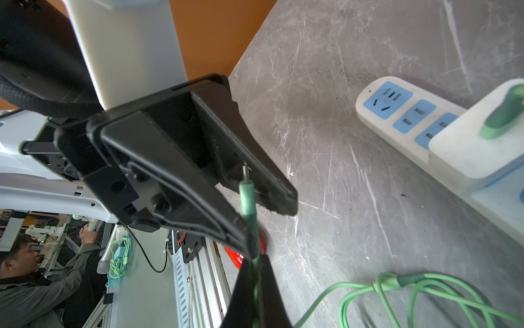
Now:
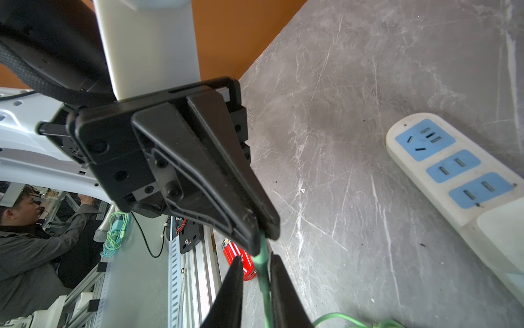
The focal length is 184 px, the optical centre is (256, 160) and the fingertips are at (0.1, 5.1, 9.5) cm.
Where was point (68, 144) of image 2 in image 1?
[55, 161]
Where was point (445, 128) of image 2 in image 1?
[403, 85]
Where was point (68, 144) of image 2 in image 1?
[56, 161]
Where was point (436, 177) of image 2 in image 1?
[402, 129]
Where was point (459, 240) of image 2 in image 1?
[433, 182]
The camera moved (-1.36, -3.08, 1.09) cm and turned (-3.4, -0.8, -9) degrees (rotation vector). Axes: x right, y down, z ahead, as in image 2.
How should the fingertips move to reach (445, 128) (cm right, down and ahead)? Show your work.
In image 1: (403, 85)
Lens distortion: small, but non-square pixels can throw off triangulation
Estimated depth: about 17.6 cm
Right of the camera: about 18.2 cm
Down from the camera: about -2.9 cm
Offset = (right, down, depth) - fingertips = (18.2, -2.9, 17.6) - (0.1, 5.1, 9.5) = (18.1, -8.0, 8.1) cm
Between the fingers? no
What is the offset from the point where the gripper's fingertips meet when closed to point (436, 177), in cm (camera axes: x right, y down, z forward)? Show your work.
In image 1: (402, 129)
Lens distortion: small, but non-square pixels can throw off triangulation
Estimated depth: about 16.7 cm
Right of the camera = (x - centre x) * depth / focal length = (436 - 256) * 16.7 / 184 = 16.3 cm
Down from the camera = (y - centre y) * depth / focal length = (177 - 160) * 16.7 / 184 = 1.5 cm
Offset = (right, down, depth) - fingertips = (16.3, 1.5, 16.7) - (0.1, 5.1, 9.5) = (16.2, -3.6, 7.2) cm
Between the fingers? no
